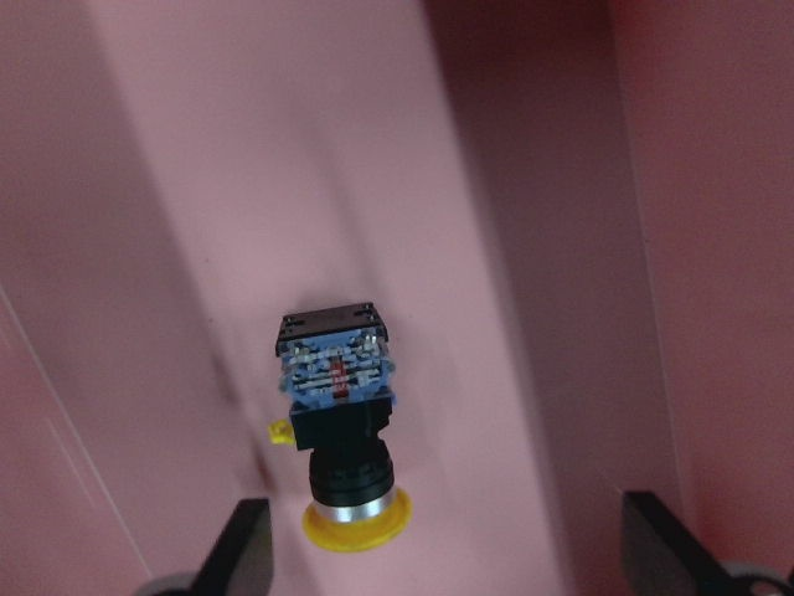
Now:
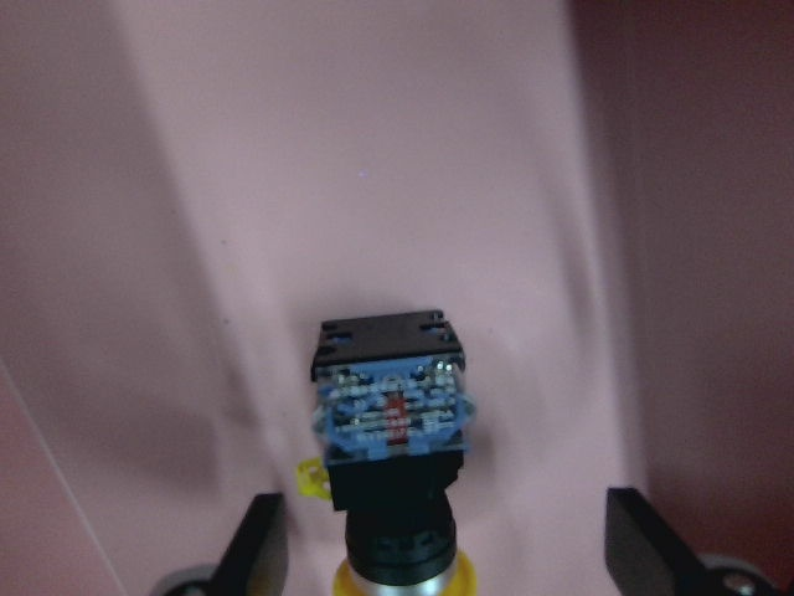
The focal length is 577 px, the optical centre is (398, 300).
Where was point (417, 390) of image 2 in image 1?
[351, 355]
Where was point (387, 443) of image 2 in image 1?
[333, 396]
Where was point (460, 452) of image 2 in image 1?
[388, 400]
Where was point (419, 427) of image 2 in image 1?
[355, 382]
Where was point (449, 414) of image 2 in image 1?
[376, 371]
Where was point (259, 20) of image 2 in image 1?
[227, 102]
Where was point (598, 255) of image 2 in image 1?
[486, 257]
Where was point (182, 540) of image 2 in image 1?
[182, 498]
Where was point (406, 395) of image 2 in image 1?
[344, 359]
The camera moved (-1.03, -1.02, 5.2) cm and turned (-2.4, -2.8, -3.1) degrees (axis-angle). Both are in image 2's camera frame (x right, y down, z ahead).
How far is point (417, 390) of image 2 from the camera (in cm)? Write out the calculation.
Match in image 1: (351, 355)
Lens distortion: small
Corrected for the turn = (351, 355) rotated by (2.4, 2.8, 3.1) degrees = (377, 329)
Parallax in y = 329 - 390 = -61 px
Pixels from centre = 329 - 300 = 29 px
Depth = (focal length · move down - pixels from centre · move ahead) / parallax = (577 · (-1.02) - 29 · 5.2) / (-61) = (-588.54 - 150.8) / (-61) = -739.34 / (-61) = 12.1 cm
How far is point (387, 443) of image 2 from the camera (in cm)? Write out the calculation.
Match in image 1: (333, 396)
Lens distortion: small
Corrected for the turn = (333, 396) rotated by (2.4, 2.8, 3.1) degrees = (357, 368)
Parallax in y = 368 - 443 = -75 px
Pixels from centre = 368 - 300 = 68 px
Depth = (focal length · move down - pixels from centre · move ahead) / parallax = (577 · (-1.02) - 68 · 5.2) / (-75) = (-588.54 - 353.6) / (-75) = -942.14 / (-75) = 12.6 cm
